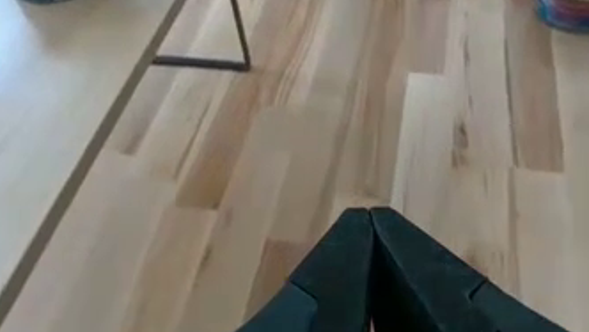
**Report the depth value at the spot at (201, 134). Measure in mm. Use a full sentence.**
Along the camera's viewing axis, the spot at (201, 134) is 518 millimetres out.

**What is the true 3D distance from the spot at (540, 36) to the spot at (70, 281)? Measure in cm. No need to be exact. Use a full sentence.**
The real-world distance between the spot at (540, 36) and the spot at (70, 281) is approximately 47 centimetres.

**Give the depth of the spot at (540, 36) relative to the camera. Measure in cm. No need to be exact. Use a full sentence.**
The z-distance from the camera to the spot at (540, 36) is 54 centimetres.

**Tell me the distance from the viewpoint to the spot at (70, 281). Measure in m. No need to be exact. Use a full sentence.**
Looking through the camera, the spot at (70, 281) is about 0.44 metres away.

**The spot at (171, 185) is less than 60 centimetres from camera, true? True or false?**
True.

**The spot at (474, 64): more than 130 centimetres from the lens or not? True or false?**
False.

